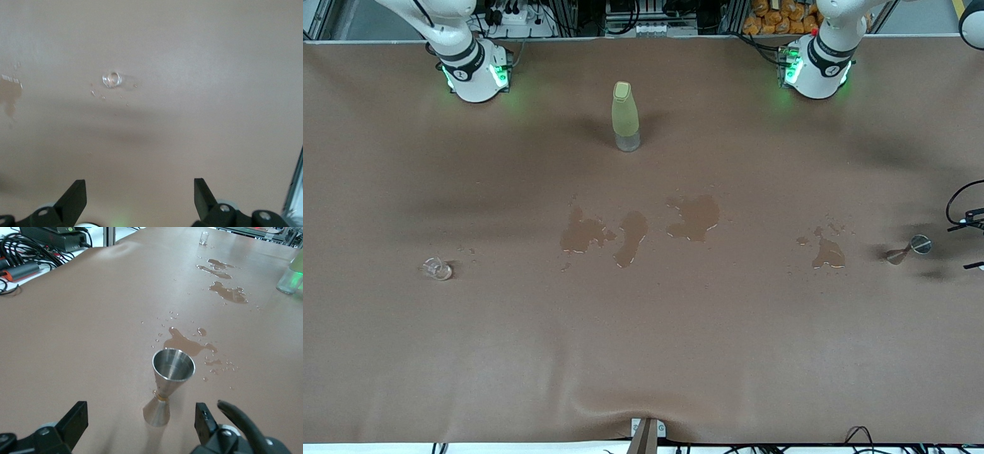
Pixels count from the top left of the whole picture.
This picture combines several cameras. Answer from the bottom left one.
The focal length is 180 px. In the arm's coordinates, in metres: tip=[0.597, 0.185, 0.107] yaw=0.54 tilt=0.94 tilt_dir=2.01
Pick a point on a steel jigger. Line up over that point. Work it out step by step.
Steel jigger: at (168, 390)
Where the gripper would land: (134, 453)
Offset right in the picture ≈ 0.032 m
Offset up in the picture ≈ 0.039 m
Picture right, in the arm's axes = (cos(yaw), sin(yaw)) = (cos(0.54), sin(0.54)) = (0.858, 0.514)
Picture up, in the arm's axes = (-sin(yaw), cos(yaw)) = (-0.514, 0.858)
Move = offset right × picture right + offset up × picture up = 0.032 × (0.858, 0.514) + 0.039 × (-0.514, 0.858) = (0.007, 0.050) m
New position = tip + move = (0.597, 0.185) + (0.007, 0.050) = (0.604, 0.235) m
Length of the move = √(0.007² + 0.050²) = 0.050 m
Lined up already (within 0.02 m)? 0.050 ≥ 0.02, so no
